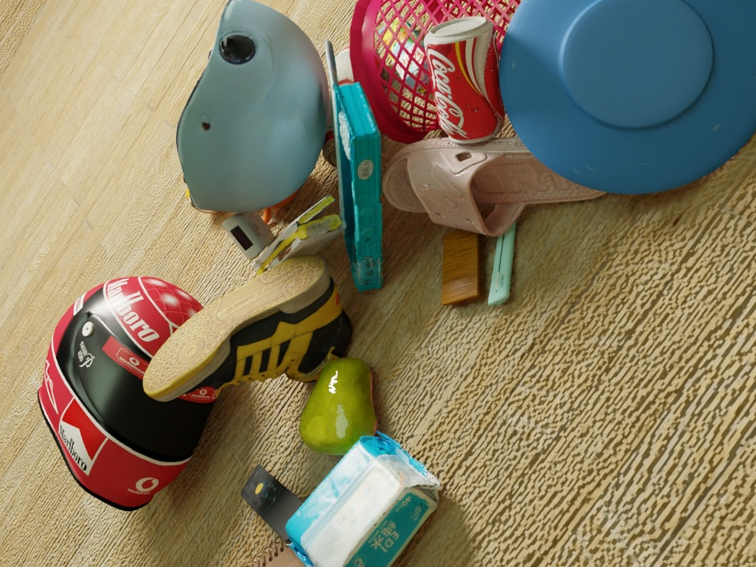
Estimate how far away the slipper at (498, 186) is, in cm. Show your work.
Edge pixels: (383, 192), (606, 194)
Real size across the line of sight ≈ 21.5 cm
Apparent size = sqrt((606 - 383)^2 + (194 - 192)^2) = 223 px
Focal length ≈ 840 px
Depth = focal length * real size / apparent size = 840 * 21.5 / 223 = 81.0 cm
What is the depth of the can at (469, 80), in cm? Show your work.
Edge pixels: (456, 18), (472, 143)
Real size across the line of sight ≈ 11.7 cm
Apparent size = sqrt((472 - 456)^2 + (143 - 18)^2) = 126 px
Depth = focal length * real size / apparent size = 840 * 11.7 / 126 = 78.0 cm
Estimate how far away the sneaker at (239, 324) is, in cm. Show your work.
Edge pixels: (145, 394), (338, 292)
Real size across the line of sight ≈ 24.4 cm
Apparent size = sqrt((338 - 145)^2 + (394 - 292)^2) = 218 px
Depth = focal length * real size / apparent size = 840 * 24.4 / 218 = 94.0 cm
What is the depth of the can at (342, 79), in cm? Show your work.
Edge pixels: (347, 47), (332, 166)
Real size across the line of sight ≈ 15.4 cm
Apparent size = sqrt((347 - 332)^2 + (166 - 47)^2) = 120 px
Depth = focal length * real size / apparent size = 840 * 15.4 / 120 = 107.8 cm
